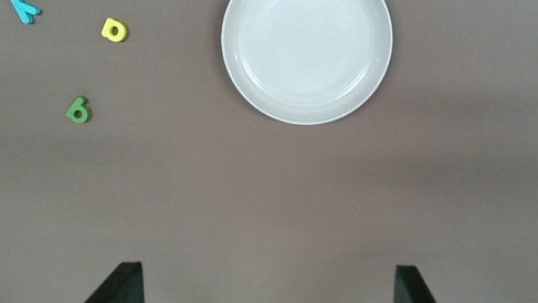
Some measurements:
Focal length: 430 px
(1) Please report the left/right offset of the beige plate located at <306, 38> from the gripper. A rough figure will do.
Solution: Right 21 mm.
(2) How far forward, along the gripper's axis, is the beige plate from the tips of the jaws? A rough figure will do.
Solution: Roughly 366 mm.
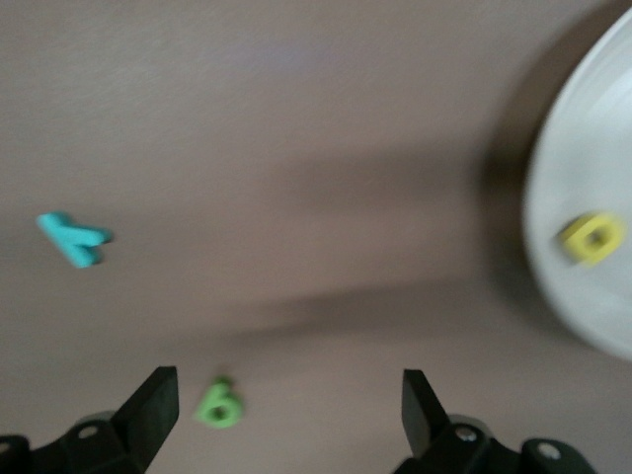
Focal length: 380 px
(3) Please report the left/right offset of the yellow letter from the gripper. A rough figure will do.
Solution: Right 158 mm.
(4) How far forward, along the gripper's axis, is the yellow letter from the tips of the jaws? A rough figure will do.
Solution: Roughly 44 mm.
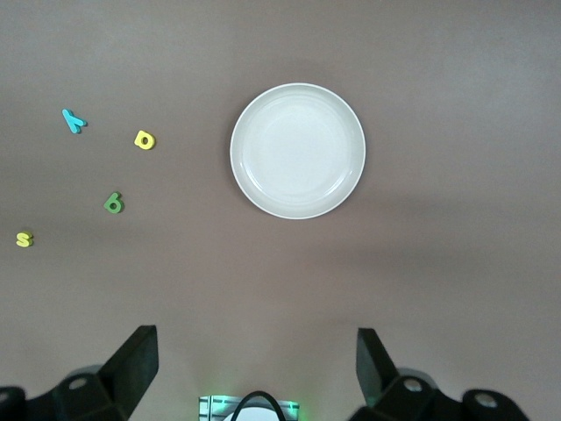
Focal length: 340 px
(5) Please report the left/right offset of the beige plate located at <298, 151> from the gripper. A rough figure will do.
Solution: Right 38 mm.
(6) How far forward, along the gripper's axis, is the beige plate from the tips of the jaws? A rough figure will do.
Solution: Roughly 366 mm.
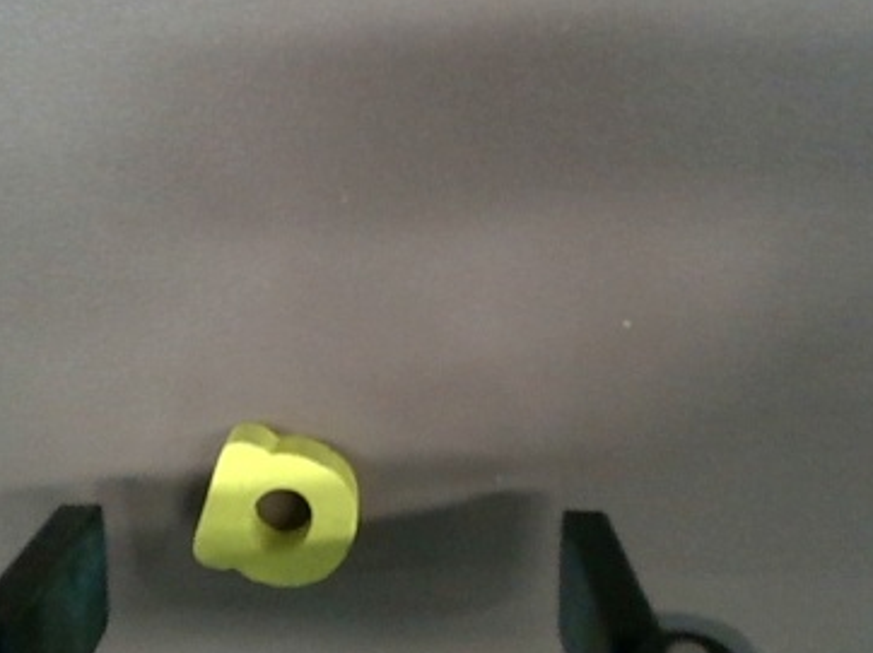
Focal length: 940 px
(7) Please report the left/right offset of the yellow round-bowled letter located at <278, 509> from the gripper. A rough figure will do.
Solution: Left 10 mm.
